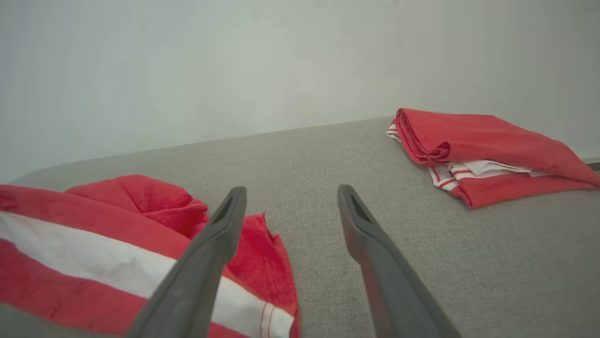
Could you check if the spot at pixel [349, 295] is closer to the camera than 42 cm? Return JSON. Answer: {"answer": true}
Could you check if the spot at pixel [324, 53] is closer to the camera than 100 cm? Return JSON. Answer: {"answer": true}
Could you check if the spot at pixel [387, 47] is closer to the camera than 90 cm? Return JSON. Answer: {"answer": true}
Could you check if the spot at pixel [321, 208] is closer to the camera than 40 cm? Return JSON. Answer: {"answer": true}
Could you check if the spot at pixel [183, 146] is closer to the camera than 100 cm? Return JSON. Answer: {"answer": true}
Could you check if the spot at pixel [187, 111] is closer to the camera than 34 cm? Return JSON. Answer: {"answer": false}
